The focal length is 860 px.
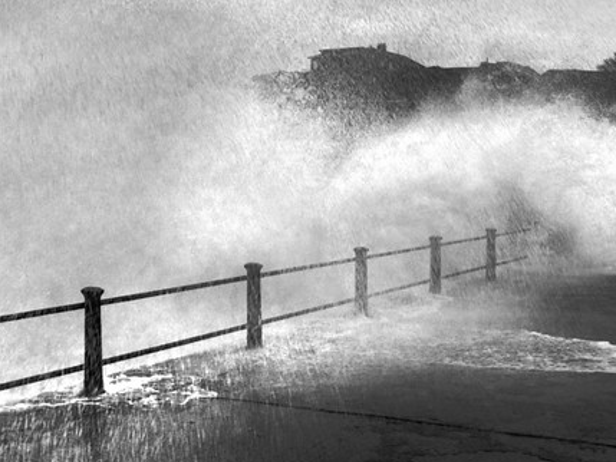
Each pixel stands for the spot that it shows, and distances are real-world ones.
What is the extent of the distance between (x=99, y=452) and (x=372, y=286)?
18.5 meters

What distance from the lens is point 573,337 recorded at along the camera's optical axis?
11.6m

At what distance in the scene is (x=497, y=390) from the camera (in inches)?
337

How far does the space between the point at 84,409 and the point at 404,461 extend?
2940 millimetres

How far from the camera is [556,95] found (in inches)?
2853

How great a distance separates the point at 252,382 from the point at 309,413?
139 cm

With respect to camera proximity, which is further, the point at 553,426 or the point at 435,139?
the point at 435,139

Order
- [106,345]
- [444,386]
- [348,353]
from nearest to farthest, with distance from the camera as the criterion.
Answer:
[444,386], [348,353], [106,345]

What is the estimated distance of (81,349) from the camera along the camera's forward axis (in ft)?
57.7

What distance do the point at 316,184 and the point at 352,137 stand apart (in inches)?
858

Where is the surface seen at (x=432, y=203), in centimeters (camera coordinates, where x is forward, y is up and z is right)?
(2894, 92, 405)

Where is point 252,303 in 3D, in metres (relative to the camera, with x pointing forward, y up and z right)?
(10.88, -0.92, -0.72)

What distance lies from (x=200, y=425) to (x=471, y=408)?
245 cm

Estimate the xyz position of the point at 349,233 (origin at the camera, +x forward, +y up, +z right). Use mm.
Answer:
(28712, -71, 1333)

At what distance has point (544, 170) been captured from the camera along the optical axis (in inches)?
1230

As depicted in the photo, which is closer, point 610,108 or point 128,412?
point 128,412

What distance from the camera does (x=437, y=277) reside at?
630 inches

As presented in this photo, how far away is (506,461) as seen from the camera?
6408mm

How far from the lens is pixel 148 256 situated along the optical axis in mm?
30195

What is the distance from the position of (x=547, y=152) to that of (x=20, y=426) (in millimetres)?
27607

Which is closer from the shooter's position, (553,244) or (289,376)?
(289,376)

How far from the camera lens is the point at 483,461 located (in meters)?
6.39

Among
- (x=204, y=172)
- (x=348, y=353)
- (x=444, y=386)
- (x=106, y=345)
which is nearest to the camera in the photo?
(x=444, y=386)
